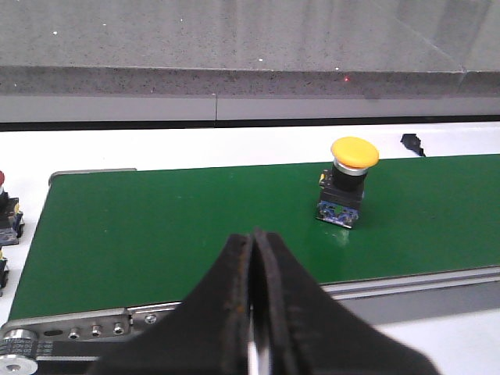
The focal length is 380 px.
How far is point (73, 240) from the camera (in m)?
0.314
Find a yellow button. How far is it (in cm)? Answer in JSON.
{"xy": [353, 151], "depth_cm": 32.3}
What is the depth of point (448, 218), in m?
0.372
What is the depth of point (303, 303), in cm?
7.3
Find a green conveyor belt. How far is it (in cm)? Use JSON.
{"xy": [126, 238], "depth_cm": 32.0}
